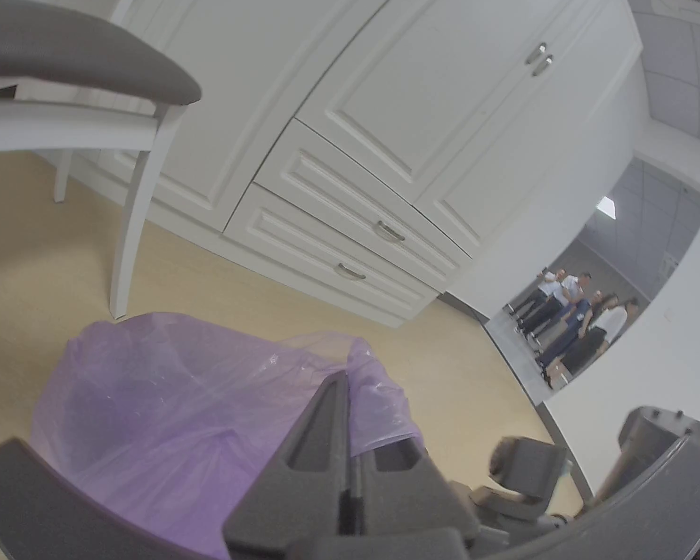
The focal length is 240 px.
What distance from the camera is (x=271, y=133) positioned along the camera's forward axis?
47.5cm

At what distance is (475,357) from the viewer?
1.51m

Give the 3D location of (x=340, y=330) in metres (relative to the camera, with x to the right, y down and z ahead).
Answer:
(-0.031, 0.171, 0.819)

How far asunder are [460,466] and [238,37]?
1.32m

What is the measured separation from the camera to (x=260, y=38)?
33.3 cm

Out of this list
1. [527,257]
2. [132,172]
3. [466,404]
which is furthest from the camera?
[527,257]

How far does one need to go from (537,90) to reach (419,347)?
1.09 metres

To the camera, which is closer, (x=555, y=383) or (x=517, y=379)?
(x=517, y=379)

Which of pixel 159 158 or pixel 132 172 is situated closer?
pixel 159 158

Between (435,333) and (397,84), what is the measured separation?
125.4 centimetres

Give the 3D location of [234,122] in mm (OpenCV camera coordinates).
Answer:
(-258, -342, 440)

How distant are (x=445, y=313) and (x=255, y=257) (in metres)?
1.48

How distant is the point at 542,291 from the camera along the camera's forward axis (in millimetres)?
4386

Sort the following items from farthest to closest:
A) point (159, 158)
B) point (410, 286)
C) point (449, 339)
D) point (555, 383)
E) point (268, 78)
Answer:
point (555, 383) > point (449, 339) > point (410, 286) > point (268, 78) > point (159, 158)

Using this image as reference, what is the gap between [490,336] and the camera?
7.429 ft

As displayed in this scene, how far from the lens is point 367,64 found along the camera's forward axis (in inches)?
16.04

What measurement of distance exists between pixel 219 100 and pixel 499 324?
3646 mm

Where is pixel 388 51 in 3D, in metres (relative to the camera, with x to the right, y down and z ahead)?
(0.086, -0.494, 0.393)

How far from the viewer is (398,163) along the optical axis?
58.1cm

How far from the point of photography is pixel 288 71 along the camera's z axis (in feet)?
1.29

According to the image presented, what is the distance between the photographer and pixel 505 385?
1.52 metres

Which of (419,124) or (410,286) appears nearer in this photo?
(419,124)

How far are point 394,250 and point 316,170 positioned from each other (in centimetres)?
35.0
